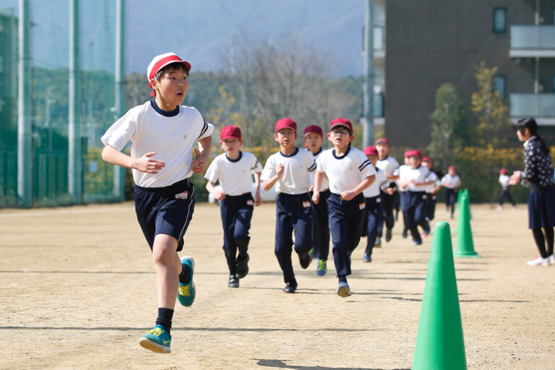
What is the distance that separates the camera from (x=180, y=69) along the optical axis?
578 cm

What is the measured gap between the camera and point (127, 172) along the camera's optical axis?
3988 cm

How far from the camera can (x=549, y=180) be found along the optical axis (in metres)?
12.0

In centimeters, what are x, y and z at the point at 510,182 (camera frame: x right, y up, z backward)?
(335, 4, -1178)

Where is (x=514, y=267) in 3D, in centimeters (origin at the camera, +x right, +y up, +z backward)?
(352, -123, -1217)

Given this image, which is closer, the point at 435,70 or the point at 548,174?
the point at 548,174

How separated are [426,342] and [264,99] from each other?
1833 inches

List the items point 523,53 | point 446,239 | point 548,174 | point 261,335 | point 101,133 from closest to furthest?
point 446,239 < point 261,335 < point 548,174 < point 101,133 < point 523,53

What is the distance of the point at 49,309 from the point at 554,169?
8.02 metres

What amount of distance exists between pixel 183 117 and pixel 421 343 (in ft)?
7.82

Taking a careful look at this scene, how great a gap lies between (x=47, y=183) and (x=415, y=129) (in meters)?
21.1

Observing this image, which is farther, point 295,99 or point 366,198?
point 295,99

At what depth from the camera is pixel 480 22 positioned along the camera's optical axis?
4466 centimetres

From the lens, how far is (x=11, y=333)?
634 centimetres

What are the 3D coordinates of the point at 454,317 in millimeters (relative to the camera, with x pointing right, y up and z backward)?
(1054, -788, -4863)

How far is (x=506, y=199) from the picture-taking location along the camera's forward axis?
140 ft

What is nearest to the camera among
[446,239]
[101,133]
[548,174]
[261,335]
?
[446,239]

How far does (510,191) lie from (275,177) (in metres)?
33.5

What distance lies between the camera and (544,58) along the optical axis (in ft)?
146

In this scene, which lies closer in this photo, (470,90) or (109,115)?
(109,115)

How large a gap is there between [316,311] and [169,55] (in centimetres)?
307

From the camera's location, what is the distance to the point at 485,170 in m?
41.0

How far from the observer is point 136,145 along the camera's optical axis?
5.87 metres
